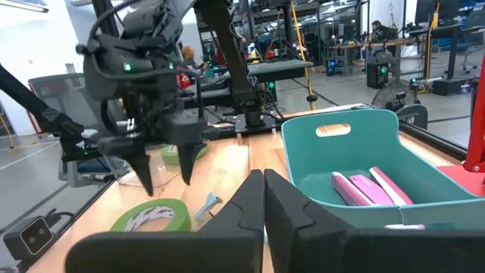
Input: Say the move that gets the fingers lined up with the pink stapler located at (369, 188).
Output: right: 17.3 centimeters; down: 13.6 centimeters
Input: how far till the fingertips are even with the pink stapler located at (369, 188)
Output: 20.9 centimeters
